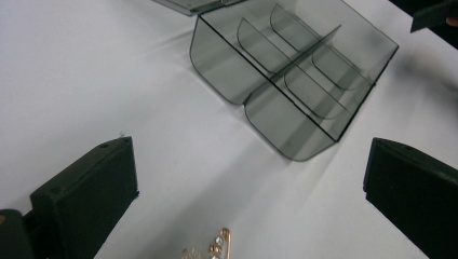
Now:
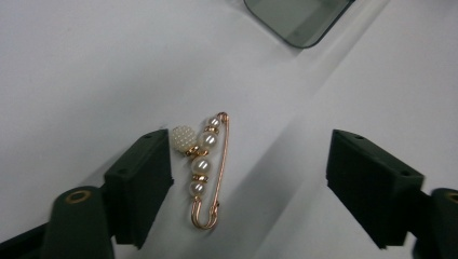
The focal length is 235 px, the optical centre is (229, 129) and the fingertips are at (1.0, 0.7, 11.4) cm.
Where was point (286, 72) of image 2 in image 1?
[280, 182]
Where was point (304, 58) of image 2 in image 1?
[294, 167]
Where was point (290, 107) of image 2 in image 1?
[282, 218]
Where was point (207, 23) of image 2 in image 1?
[213, 134]
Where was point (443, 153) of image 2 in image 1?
out of view
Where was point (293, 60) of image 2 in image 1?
[285, 169]
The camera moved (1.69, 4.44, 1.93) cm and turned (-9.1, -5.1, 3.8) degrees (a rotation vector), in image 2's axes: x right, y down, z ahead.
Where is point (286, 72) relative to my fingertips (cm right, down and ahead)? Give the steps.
Match in image 1: (280, 182)
Lens distortion: small
Without the rotation = (280, 182) rotated by (9.1, 5.1, -3.8) degrees = (303, 140)
Shift in y = 140 − 72 = 68 px
Pixels from centre = 140 − 129 = 11 px
Depth = (focal length × move down − pixels from centre × move ahead) / shift = (235 × 4.44 − 11 × 1.93) / 68 = (1043.4 − 21.23) / 68 = 1022.17 / 68 = 15.0 cm
Right of the camera = (x − centre x) × depth / focal length = (286 − 229) × 15.0 / 235 = 3.6 cm
Down from the camera = (y − centre y) × depth / focal length = (72 − 129) × 15.0 / 235 = -3.6 cm
From the fingertips = (right, down, depth) − fingertips = (3.6, -3.6, 15.0) − (1.0, 0.7, 11.4) = (2.6, -4.3, 3.6) cm
Is that point where the fingertips would close? no
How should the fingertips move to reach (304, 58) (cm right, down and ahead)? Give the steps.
Match in image 1: (294, 167)
Lens distortion: small
Without the rotation = (294, 167) rotated by (9.1, 5.1, -3.8) degrees = (317, 125)
Shift in y = 125 − 58 = 67 px
Pixels from centre = 125 − 129 = -4 px
Depth = (focal length × move down − pixels from centre × move ahead) / shift = (235 × 4.44 − (-4) × 1.93) / 67 = (1043.4 − (-7.72)) / 67 = 1051.12 / 67 = 15.7 cm
Right of the camera = (x − centre x) × depth / focal length = (304 − 229) × 15.7 / 235 = 5.0 cm
Down from the camera = (y − centre y) × depth / focal length = (58 − 129) × 15.7 / 235 = -4.7 cm
From the fingertips = (right, down, depth) − fingertips = (5.0, -4.7, 15.7) − (1.0, 0.7, 11.4) = (4.0, -5.4, 4.3) cm
Is that point where the fingertips would close? no
